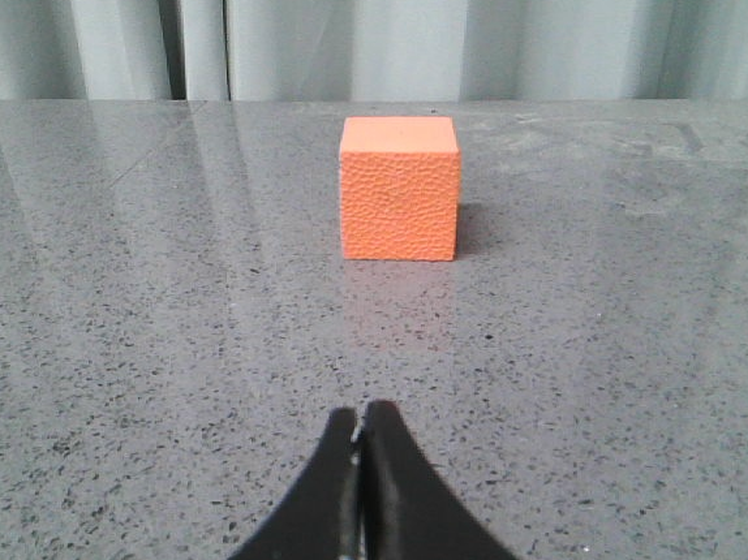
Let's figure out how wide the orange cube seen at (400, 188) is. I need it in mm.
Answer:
A gripper closing on the orange cube seen at (400, 188) needs an opening of about 60 mm.
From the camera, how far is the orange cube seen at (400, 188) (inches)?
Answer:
From the lens, the orange cube seen at (400, 188) is about 12.5 in away.
